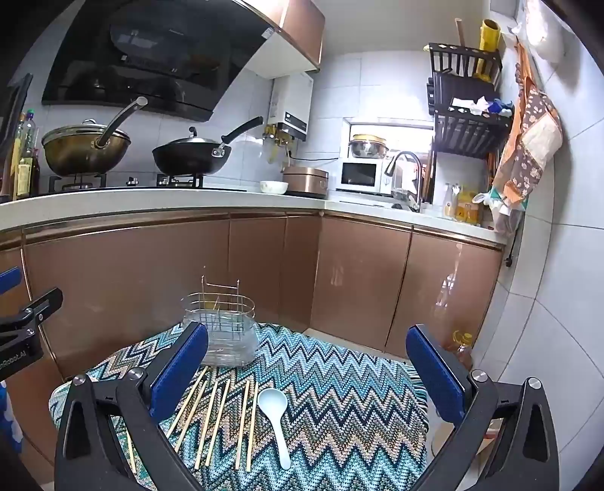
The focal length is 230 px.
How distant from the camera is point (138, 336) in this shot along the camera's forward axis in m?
0.433

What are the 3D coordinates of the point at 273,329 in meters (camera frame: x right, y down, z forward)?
(-0.089, 0.188, 0.589)

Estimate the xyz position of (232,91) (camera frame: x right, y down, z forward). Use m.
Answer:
(-0.454, -1.005, 1.099)

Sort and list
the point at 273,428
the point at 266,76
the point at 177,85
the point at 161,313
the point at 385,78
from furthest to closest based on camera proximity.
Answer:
the point at 385,78 → the point at 266,76 → the point at 177,85 → the point at 161,313 → the point at 273,428

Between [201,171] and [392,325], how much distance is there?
3.572ft

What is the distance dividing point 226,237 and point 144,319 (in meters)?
0.330

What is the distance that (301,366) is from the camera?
0.462 m

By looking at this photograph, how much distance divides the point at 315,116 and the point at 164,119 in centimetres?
123.1

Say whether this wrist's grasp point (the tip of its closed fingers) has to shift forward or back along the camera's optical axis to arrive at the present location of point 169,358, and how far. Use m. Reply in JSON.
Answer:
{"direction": "back", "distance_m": 0.051}

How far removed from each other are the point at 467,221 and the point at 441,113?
0.713m

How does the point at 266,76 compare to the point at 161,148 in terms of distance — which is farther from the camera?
the point at 266,76

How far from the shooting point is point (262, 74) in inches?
46.96

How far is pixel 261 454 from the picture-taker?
0.782 feet

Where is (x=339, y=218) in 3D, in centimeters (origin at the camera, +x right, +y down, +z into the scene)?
(15.9, -18.9, 112.5)

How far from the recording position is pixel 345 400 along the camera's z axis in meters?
0.368

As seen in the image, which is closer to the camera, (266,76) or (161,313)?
(161,313)

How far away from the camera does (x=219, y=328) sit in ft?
1.296

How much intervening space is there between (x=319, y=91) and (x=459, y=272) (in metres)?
1.729

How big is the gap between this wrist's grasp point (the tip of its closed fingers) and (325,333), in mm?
1224

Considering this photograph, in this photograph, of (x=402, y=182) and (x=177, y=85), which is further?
(x=402, y=182)

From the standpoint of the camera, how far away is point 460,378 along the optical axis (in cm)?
6.6

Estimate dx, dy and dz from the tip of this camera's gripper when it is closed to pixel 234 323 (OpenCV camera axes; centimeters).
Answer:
(-13.5, 8.4, 27.1)

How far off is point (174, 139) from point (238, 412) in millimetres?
1154

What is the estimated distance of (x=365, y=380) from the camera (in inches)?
16.76

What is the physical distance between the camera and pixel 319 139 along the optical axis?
167.9 centimetres

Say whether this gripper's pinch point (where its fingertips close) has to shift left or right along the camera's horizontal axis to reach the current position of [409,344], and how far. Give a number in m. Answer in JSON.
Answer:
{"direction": "right", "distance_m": 0.051}

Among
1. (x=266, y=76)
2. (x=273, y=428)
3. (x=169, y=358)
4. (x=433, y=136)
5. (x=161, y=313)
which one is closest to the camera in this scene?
(x=169, y=358)
